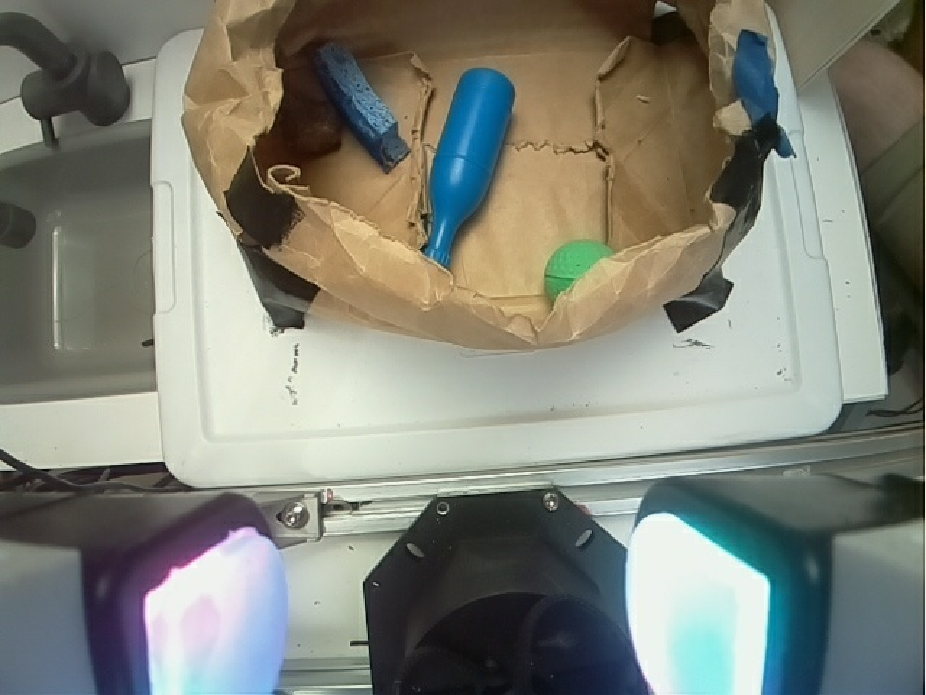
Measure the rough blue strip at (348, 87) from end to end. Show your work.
Real span ≈ 7.7 cm
Edge pixels: (321, 48), (399, 161)
Apparent span = √((399 - 321)² + (161 - 48)²) = 137 px
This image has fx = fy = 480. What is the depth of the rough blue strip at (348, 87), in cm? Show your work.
Depth = focal length · real span / apparent span = 480 · 7.7 / 137 = 27.0 cm
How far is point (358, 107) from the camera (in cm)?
25.8
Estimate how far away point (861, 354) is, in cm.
27.4
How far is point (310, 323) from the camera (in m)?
0.284
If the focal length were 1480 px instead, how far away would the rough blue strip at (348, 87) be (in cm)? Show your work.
Depth = focal length · real span / apparent span = 1480 · 7.7 / 137 = 83.2 cm
